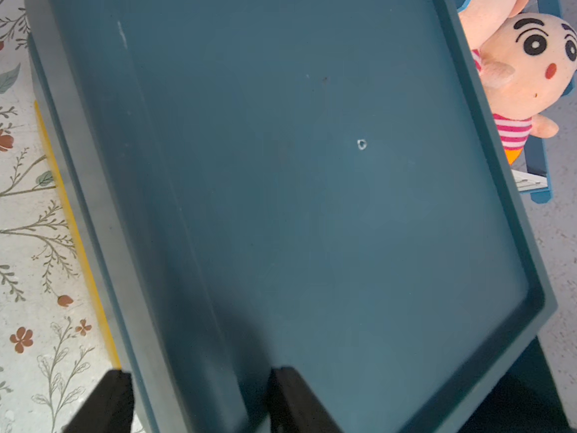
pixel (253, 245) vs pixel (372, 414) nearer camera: pixel (253, 245)
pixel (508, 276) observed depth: 184 millimetres
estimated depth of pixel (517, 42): 421 millimetres
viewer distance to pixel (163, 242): 78 millimetres
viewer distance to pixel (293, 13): 121 millimetres
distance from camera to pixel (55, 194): 242 millimetres
